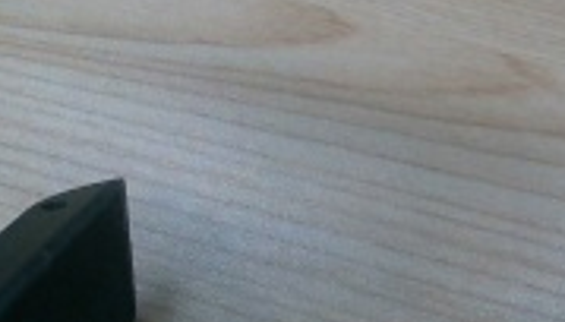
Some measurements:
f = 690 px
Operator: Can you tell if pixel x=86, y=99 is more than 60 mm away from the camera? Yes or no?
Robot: Yes
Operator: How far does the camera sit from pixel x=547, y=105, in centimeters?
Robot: About 11.6 cm
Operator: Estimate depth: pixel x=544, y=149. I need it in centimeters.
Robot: About 11.2 cm
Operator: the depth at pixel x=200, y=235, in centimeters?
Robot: About 10.9 cm
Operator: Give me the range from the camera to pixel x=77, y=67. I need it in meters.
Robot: About 0.127 m
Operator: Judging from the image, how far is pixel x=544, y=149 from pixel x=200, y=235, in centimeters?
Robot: About 5.8 cm
